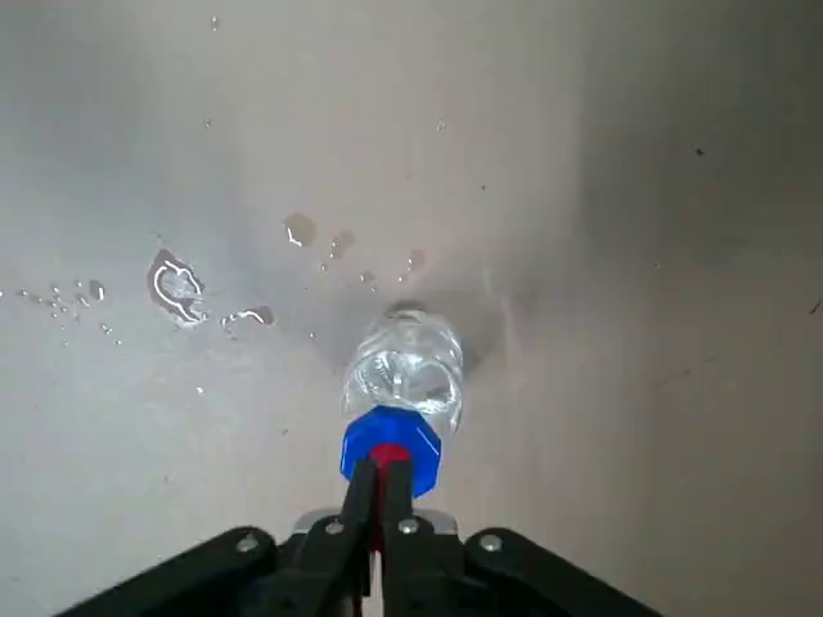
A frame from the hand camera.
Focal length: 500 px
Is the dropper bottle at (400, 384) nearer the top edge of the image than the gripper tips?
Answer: Yes.
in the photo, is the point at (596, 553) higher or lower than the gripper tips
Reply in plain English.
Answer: In the photo, the point at (596, 553) appears lower than the gripper tips.
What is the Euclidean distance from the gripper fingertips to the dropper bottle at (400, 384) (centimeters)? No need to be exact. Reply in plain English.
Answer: The gap from the gripper tips to the dropper bottle at (400, 384) is around 6cm.
